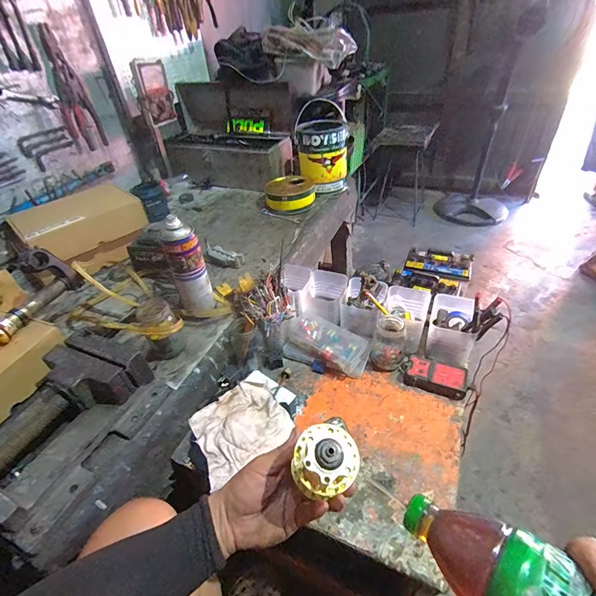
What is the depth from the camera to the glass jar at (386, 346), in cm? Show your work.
Edges: (391, 314), (384, 371)
True size across the view ≈ 11.3 cm
Size in the image = sqrt((391 - 384)^2 + (371 - 314)^2) = 57 px
Focal length ≈ 330 px
Depth = focal length * true size / size in the image = 330 * 11.3 / 57 = 65.4 cm
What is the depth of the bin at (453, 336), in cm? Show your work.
Edges: (451, 295), (451, 365)
True size across the view ≈ 14.2 cm
Size in the image = 365 - 295 = 70 px
Depth = focal length * true size / size in the image = 330 * 14.2 / 70 = 66.9 cm
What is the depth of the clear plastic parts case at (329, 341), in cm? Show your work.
Edges: (289, 325), (367, 362)
True size across the view ≈ 17.9 cm
Size in the image = sqrt((367 - 289)^2 + (362 - 325)^2) = 86 px
Depth = focal length * true size / size in the image = 330 * 17.9 / 86 = 68.7 cm
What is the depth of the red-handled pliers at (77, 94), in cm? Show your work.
Edges: (43, 22), (94, 150)
True size across the view ≈ 39.1 cm
Size in the image = sqrt((94 - 43)^2 + (150 - 22)^2) = 138 px
Depth = focal length * true size / size in the image = 330 * 39.1 / 138 = 93.5 cm
